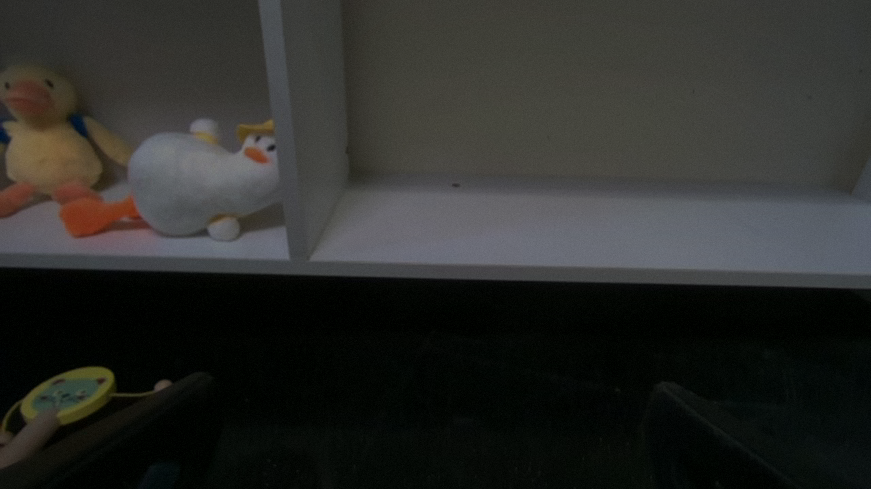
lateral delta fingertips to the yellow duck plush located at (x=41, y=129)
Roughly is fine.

33 centimetres to the left.

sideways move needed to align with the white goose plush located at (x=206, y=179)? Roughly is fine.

Roughly 17 centimetres to the left.

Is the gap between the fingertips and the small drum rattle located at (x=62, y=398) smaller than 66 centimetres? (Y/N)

Y.

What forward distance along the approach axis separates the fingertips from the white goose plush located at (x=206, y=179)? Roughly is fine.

23 centimetres.

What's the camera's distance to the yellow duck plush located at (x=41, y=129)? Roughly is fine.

Roughly 37 centimetres.

